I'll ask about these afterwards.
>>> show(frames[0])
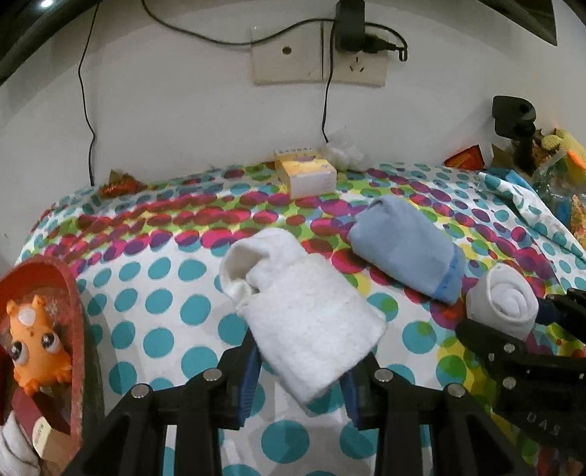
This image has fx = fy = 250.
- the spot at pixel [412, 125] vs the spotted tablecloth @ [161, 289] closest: The spotted tablecloth @ [161, 289]
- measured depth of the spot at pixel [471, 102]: 27.0 cm
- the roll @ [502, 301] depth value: 9.9 cm
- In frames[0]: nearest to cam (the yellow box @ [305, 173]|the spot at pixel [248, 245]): The spot at pixel [248, 245]
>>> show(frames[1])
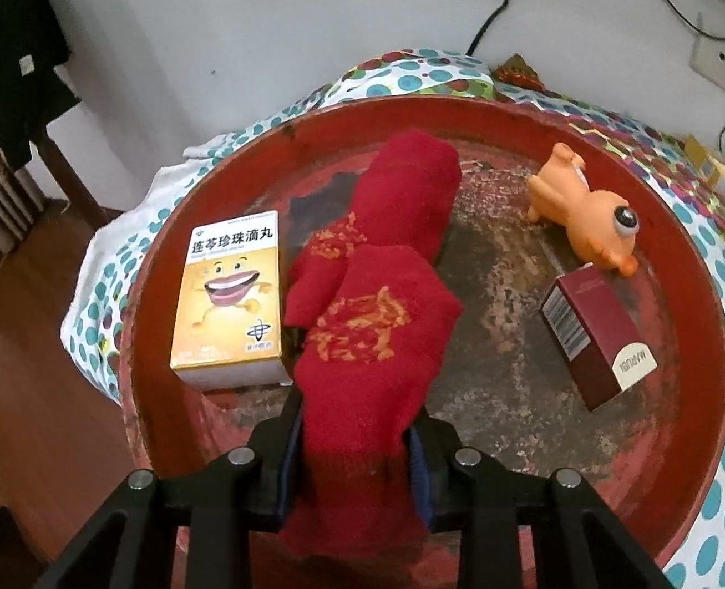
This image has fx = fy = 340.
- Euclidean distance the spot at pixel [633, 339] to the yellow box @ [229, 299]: 18.1 cm
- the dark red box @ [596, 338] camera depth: 11.8 cm
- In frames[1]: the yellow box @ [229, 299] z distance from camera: 14.1 cm
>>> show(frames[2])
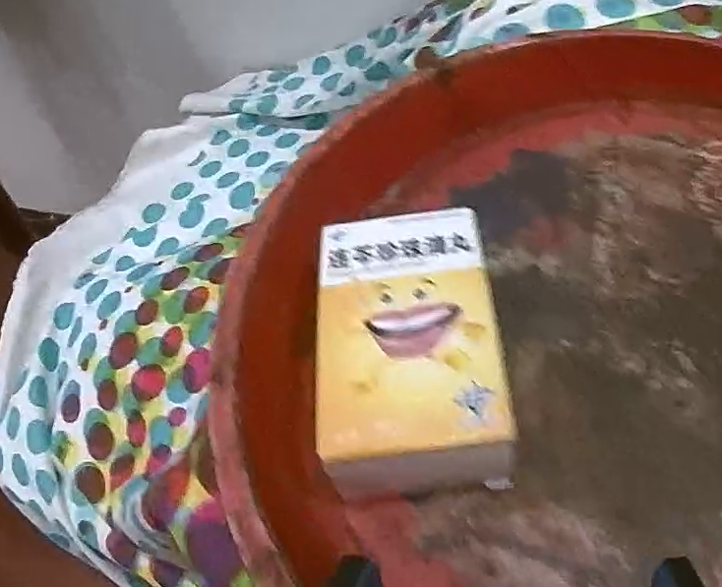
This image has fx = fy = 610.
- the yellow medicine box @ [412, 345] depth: 16.4 cm
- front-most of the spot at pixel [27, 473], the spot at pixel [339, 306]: The spot at pixel [339, 306]
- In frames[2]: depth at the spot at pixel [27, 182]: 119.8 cm
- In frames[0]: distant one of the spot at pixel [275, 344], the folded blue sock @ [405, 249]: The folded blue sock @ [405, 249]
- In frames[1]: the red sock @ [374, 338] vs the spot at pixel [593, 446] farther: The spot at pixel [593, 446]
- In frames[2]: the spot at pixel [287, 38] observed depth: 62.5 cm
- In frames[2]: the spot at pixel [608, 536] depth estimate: 14.5 cm
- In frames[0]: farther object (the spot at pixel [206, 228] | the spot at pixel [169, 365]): The spot at pixel [206, 228]
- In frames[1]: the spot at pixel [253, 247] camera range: 15.8 cm
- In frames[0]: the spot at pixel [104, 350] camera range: 12.4 cm
